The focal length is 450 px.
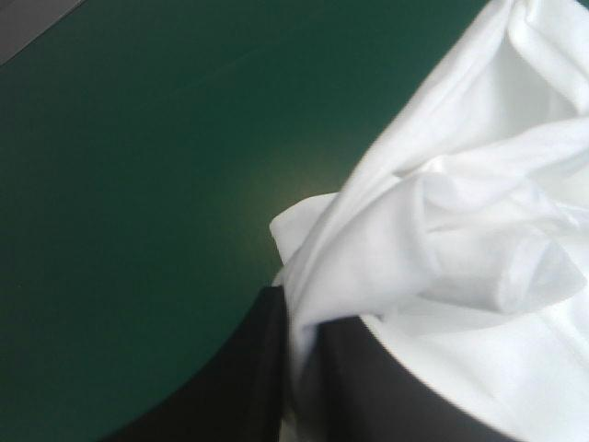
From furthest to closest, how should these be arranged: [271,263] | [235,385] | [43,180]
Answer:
[43,180] → [271,263] → [235,385]

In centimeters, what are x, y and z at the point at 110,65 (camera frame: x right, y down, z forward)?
(-16.3, -11.9, 40.9)

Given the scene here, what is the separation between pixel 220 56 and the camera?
0.360 meters

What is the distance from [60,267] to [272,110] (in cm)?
20.3

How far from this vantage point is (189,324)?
29.3cm

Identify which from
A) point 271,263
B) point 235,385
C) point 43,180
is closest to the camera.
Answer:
point 235,385

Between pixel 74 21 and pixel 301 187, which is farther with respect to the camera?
pixel 74 21

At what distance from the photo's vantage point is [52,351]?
32.8 centimetres

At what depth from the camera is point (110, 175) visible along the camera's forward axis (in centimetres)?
36.4

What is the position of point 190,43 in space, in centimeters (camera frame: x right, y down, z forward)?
(-8.6, -12.9, 37.8)

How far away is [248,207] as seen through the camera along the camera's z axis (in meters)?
0.306

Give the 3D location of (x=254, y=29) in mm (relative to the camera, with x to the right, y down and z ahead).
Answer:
(-30, -132, 356)

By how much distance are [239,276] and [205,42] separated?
0.649 ft

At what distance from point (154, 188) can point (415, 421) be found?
0.307 m

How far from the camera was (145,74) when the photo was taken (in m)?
0.387

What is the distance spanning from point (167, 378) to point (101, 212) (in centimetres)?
14.1

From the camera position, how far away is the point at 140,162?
35.7cm

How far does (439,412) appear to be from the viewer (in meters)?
0.066

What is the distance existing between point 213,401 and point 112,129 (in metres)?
0.353

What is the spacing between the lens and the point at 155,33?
0.400 m

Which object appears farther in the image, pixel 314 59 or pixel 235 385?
pixel 314 59

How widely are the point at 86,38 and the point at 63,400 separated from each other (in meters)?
0.317

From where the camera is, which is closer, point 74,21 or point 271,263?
point 271,263
